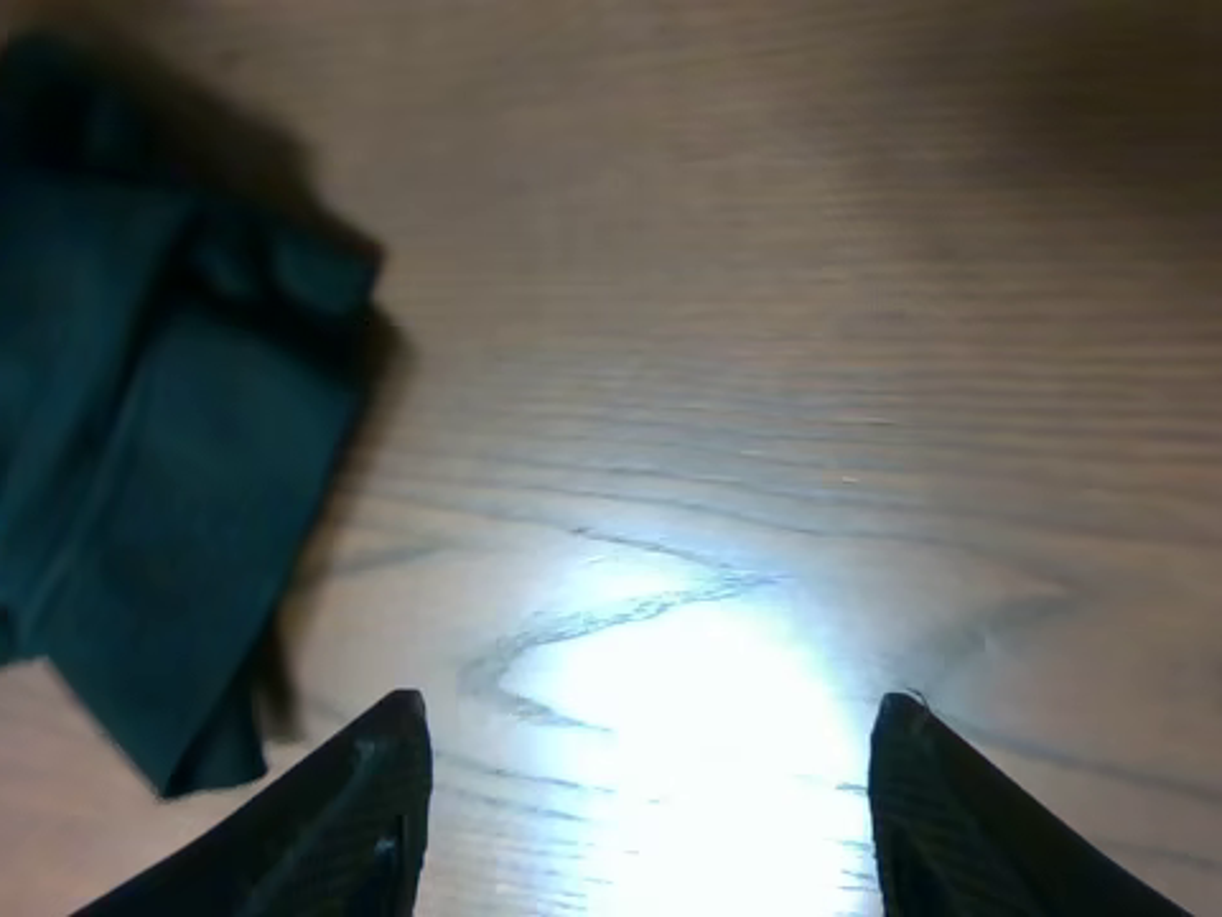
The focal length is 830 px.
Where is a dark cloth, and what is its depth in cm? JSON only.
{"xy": [108, 332], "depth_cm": 24.6}
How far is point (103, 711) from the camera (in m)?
0.263
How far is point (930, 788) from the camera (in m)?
0.077
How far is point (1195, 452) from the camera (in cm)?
21.6
